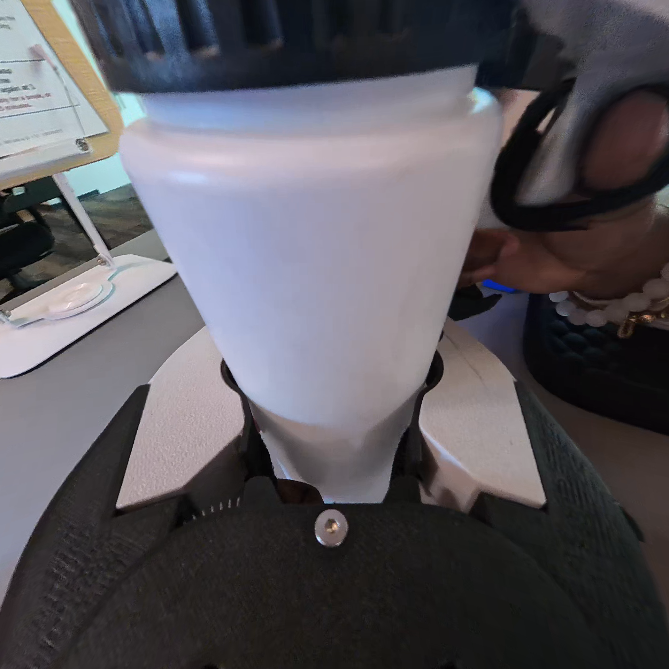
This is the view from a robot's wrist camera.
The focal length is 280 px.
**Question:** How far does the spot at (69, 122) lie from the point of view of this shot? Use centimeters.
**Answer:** Roughly 31.0 cm

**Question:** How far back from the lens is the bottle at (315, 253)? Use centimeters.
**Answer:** Roughly 4.5 cm

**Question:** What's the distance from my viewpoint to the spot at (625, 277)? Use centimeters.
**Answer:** Roughly 15.7 cm

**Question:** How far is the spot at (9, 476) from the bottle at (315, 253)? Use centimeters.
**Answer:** Roughly 31.7 cm

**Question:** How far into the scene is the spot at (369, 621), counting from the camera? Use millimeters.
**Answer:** Roughly 40 mm

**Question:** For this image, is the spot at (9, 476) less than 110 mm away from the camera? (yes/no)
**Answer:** No

